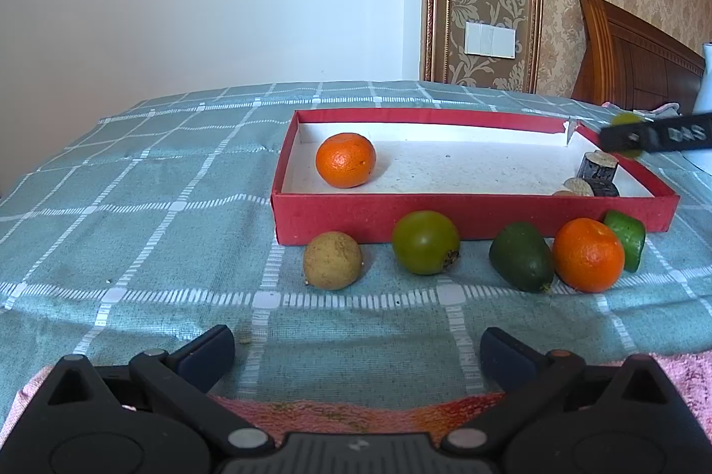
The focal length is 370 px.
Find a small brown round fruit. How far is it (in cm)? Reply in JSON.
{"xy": [333, 256], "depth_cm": 17.5}
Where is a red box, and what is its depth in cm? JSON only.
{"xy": [517, 153], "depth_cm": 35.3}
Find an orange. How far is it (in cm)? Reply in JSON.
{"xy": [586, 252], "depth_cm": 17.0}
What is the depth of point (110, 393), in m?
0.067
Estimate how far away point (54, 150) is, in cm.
72.5
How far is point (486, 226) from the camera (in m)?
0.212
